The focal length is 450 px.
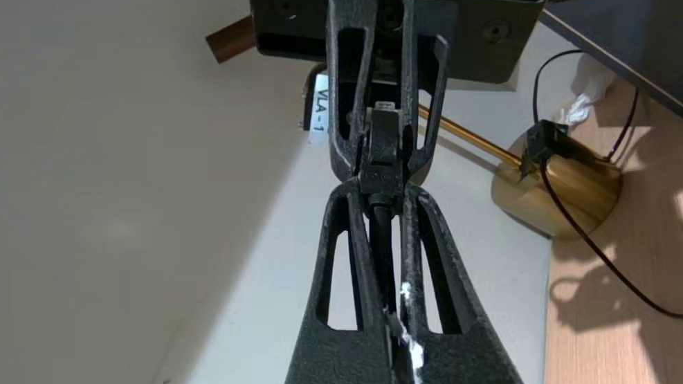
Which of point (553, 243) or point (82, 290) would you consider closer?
point (82, 290)

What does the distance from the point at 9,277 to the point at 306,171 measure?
294mm

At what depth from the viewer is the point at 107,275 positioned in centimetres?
38.3

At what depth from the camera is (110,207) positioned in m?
0.412

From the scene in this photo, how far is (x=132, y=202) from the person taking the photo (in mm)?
422

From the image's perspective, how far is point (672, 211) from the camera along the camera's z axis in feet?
1.505

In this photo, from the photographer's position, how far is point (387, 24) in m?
0.160

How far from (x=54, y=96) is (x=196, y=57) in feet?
0.516

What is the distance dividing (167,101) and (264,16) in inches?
13.51

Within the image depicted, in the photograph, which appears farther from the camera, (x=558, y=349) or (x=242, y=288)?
(x=558, y=349)

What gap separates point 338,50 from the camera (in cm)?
14.9

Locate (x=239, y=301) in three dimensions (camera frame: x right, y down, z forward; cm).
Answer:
(-9.5, 10.2, 41.6)

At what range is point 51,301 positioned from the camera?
0.357m

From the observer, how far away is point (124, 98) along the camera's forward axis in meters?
0.473

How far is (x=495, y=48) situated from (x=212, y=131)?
0.372 metres

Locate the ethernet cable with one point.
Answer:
(383,236)

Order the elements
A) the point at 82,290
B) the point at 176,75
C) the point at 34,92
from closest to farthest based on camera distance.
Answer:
the point at 82,290 < the point at 34,92 < the point at 176,75

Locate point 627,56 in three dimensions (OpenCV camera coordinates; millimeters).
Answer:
(287, -136, 456)
